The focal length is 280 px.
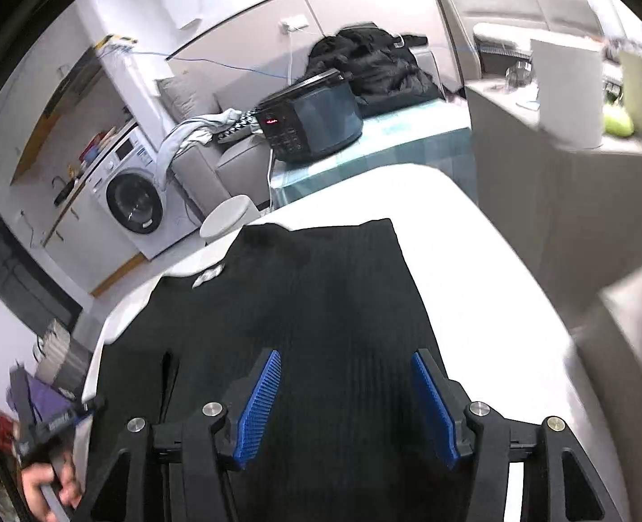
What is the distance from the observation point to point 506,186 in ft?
1.39

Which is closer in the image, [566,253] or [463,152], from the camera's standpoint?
[566,253]

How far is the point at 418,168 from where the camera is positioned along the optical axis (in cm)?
36.4

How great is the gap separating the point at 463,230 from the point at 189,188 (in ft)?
5.06

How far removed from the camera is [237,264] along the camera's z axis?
340mm

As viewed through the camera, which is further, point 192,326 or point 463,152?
point 463,152

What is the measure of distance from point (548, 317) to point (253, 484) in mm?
246

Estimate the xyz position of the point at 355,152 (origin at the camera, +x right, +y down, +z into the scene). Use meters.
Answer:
(0.089, -0.300, 0.718)

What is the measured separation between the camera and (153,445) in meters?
0.06

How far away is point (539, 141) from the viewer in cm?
25.8

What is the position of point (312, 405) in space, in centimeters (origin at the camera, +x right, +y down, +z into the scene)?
(-0.7, 9.6, 16.8)

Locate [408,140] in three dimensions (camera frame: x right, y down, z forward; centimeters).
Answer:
(22.8, -33.3, 67.2)

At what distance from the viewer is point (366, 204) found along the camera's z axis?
34.5 centimetres

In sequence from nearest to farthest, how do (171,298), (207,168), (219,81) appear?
(171,298)
(207,168)
(219,81)

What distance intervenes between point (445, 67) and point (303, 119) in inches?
74.00

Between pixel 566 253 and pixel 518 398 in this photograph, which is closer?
pixel 518 398

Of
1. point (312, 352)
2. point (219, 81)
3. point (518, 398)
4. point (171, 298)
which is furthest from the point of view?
point (219, 81)

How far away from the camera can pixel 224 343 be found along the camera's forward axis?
24.4cm

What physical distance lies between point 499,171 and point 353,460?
0.54m

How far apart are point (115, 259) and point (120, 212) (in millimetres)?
682

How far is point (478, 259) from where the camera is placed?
0.22 meters

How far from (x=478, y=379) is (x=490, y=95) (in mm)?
521

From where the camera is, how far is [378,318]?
19.5cm
